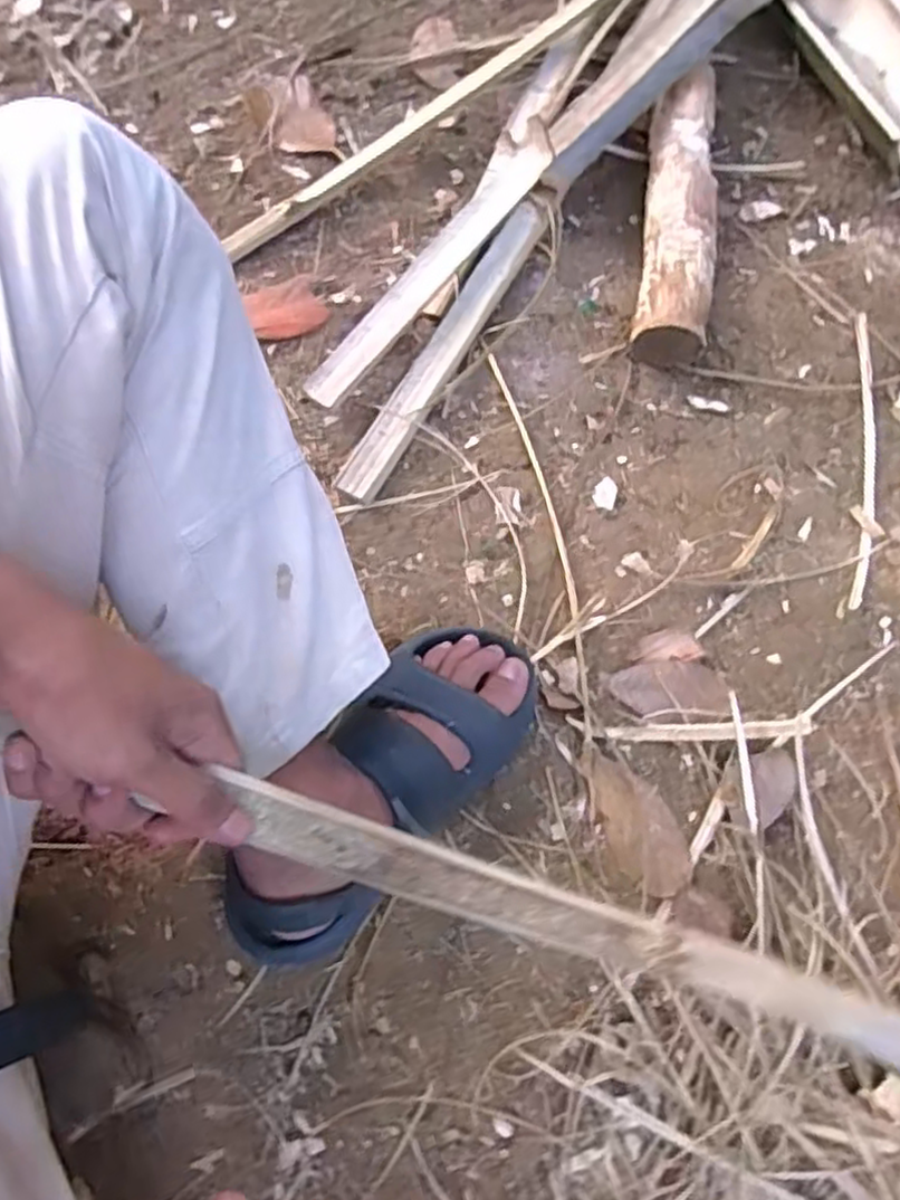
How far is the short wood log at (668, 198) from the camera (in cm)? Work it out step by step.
Opposite edges: (697, 68), (668, 369)
Actual span: about 27.7 cm
Apparent span = sqrt((697 - 668)^2 + (369 - 68)^2) = 302 px
Focal length: about 800 px
Depth = focal length * actual span / apparent span = 800 * 27.7 / 302 = 73.4 cm
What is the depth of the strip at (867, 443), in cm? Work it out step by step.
Opposite edges: (866, 313), (858, 607)
Actual span: about 24.4 cm
Apparent span = sqrt((866 - 858)^2 + (607 - 313)^2) = 294 px
Depth = focal length * actual span / apparent span = 800 * 24.4 / 294 = 66.4 cm
